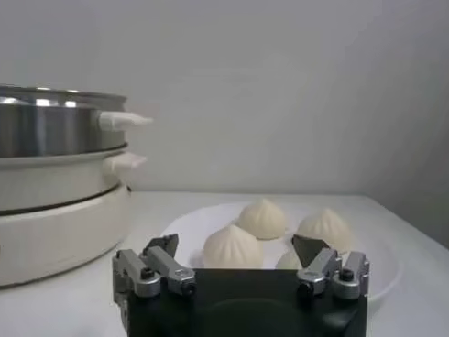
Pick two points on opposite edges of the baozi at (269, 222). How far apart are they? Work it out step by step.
Real size: about 7.3 cm
Edge pixels: (245, 207), (285, 233)
Size in the image = sqrt((285 - 245)^2 + (233 - 207)^2) = 48 px
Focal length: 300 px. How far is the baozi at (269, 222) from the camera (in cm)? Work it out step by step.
Depth = focal length * real size / size in the image = 300 * 7.3 / 48 = 45.6 cm
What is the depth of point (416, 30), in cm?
64.3
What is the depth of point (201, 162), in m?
0.707
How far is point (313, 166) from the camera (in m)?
0.715
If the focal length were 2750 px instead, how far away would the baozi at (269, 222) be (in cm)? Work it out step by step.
Depth = focal length * real size / size in the image = 2750 * 7.3 / 48 = 418.2 cm
